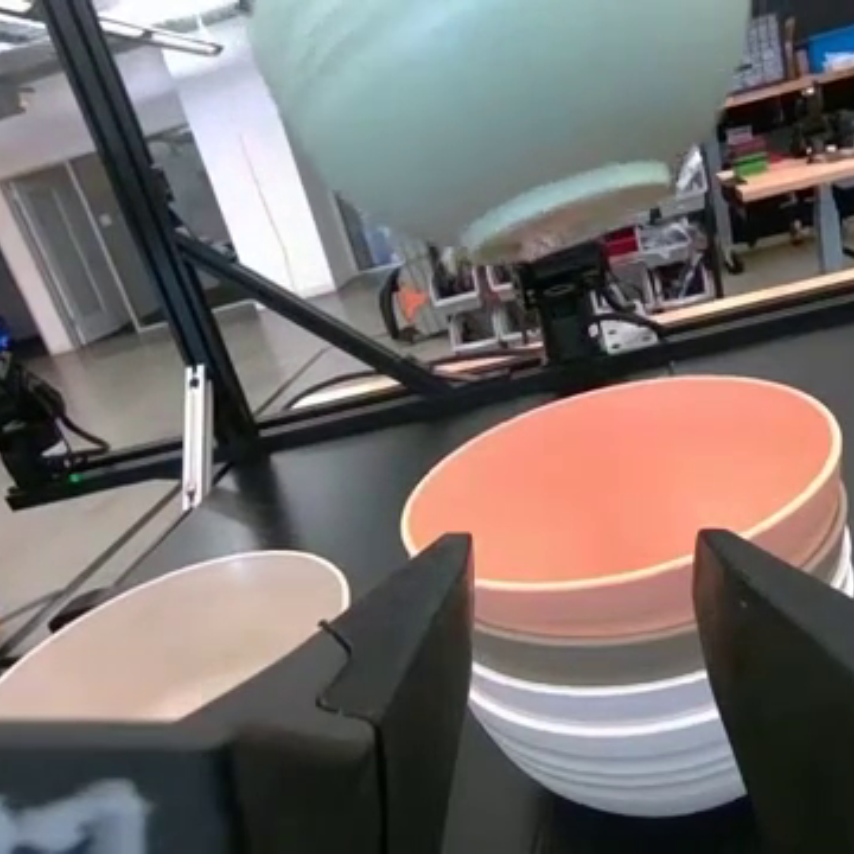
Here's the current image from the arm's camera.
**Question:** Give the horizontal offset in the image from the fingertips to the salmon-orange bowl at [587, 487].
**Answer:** right by 0.024 meters

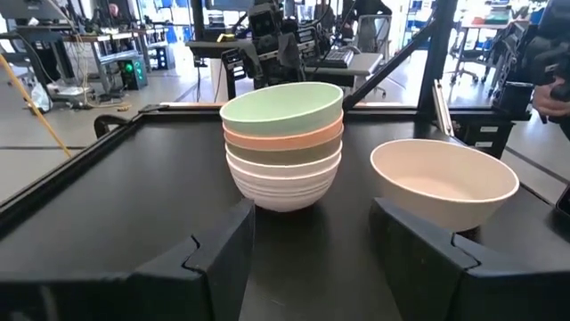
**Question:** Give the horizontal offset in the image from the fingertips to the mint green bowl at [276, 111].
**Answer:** left by 0.027 meters

